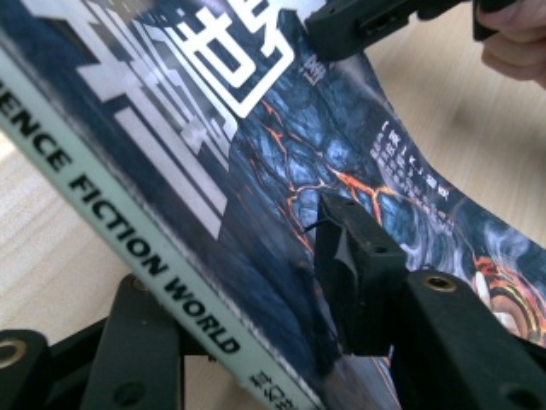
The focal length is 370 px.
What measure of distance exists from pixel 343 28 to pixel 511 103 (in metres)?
0.21

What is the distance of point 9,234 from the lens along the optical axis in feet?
0.43

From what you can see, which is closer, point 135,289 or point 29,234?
point 135,289

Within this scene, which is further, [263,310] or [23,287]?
[23,287]

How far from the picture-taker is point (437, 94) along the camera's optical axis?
10.75 inches

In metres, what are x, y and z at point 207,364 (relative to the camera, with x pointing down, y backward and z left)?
(0.061, -0.140, 0.025)

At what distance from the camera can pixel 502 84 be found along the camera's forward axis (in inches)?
12.23

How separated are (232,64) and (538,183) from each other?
0.24 metres

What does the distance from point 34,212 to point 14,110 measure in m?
0.12

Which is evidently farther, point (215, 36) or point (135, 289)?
point (215, 36)

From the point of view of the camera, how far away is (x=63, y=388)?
0.06m

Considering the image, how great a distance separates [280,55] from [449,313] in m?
0.13

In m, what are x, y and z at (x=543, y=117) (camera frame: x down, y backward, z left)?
(-0.070, -0.312, -0.212)

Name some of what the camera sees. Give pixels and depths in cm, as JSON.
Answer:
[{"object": "magazine", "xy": [253, 197], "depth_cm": 9.8}]

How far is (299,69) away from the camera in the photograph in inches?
6.74

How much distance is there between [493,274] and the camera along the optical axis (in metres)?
0.21

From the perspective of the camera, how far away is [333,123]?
17.9 centimetres

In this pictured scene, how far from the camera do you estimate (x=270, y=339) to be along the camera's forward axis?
0.216ft
